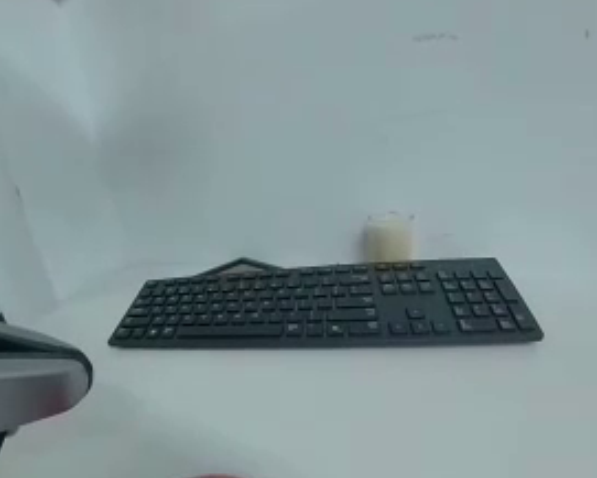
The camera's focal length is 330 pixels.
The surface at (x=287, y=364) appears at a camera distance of 297 mm.
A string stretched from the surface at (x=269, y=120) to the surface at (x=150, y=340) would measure 345 mm.
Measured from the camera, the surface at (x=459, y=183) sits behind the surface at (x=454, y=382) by 164 mm.
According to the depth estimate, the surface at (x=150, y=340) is 325 mm from the camera.
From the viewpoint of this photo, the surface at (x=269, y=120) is 487 mm away.
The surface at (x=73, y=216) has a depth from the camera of 551 mm.
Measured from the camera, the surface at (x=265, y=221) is 537 mm away.
